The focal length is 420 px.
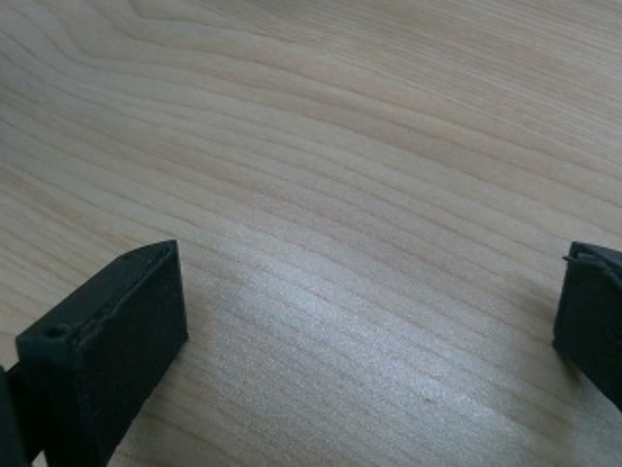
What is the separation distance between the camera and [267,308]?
0.10m

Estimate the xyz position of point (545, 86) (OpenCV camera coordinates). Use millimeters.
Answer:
(75, -47, 131)

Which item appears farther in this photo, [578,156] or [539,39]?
[539,39]

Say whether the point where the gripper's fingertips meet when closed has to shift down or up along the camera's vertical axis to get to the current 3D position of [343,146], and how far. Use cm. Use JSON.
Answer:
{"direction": "up", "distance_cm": 3.2}

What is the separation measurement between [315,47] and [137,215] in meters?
0.08

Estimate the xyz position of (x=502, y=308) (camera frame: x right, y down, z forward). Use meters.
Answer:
(0.046, 0.018, 0.099)

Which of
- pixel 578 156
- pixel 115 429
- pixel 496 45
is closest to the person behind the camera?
pixel 115 429

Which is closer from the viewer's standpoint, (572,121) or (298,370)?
(298,370)

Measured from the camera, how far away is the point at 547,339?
9.5cm

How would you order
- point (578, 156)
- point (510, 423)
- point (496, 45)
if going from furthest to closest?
point (496, 45) → point (578, 156) → point (510, 423)

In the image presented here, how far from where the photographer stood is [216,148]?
0.412 feet

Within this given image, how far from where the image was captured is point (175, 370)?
97 millimetres

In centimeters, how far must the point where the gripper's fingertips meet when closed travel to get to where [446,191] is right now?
2.9

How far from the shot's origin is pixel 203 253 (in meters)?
0.11

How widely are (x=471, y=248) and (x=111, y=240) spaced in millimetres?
94

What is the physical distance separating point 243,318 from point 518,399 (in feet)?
0.21

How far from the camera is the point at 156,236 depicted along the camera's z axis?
0.372 feet

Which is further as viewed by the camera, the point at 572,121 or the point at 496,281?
the point at 572,121

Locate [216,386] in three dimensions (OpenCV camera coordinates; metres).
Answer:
(-0.021, 0.034, 0.095)

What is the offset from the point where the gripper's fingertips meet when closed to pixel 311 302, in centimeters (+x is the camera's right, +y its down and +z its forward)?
(-1.4, 1.0, -0.9)

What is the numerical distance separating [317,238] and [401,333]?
0.105 ft

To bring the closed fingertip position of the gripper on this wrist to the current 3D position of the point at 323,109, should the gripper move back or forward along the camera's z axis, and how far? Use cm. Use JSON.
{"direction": "forward", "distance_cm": 1.9}

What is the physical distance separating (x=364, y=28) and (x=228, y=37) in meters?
0.05

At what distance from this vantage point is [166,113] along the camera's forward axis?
0.13m

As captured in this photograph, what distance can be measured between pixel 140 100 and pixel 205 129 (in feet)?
0.08

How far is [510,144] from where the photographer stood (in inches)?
4.75

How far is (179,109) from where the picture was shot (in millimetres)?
134
